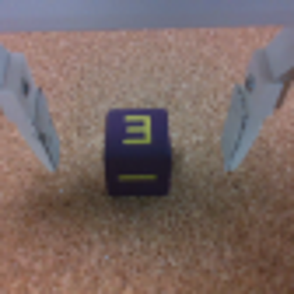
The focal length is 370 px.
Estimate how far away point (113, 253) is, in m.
0.18
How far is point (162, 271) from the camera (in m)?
0.18
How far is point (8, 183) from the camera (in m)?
0.21
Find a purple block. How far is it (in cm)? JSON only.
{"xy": [138, 148], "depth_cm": 18.4}
